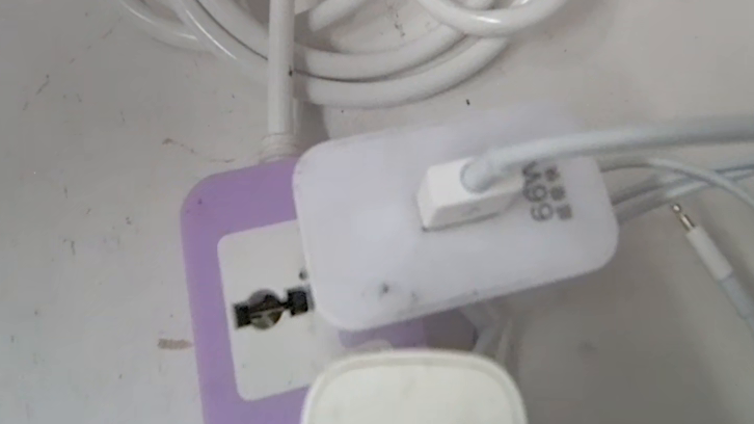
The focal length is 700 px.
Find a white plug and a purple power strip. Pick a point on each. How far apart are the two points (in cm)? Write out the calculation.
White plug: at (448, 202), depth: about 10.6 cm
Purple power strip: at (233, 202), depth: about 16.0 cm
Offset across the image: about 4.7 cm
Depth offset = 16.0 - 10.6 = 5.4 cm
Total distance = sqrt(offset across the image^2 + depth offset^2) = sqrt(4.7^2 + 5.4^2) = 7.2 cm
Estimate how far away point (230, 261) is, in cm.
15.5
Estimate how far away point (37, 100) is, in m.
0.20
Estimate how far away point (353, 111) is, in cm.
20.6
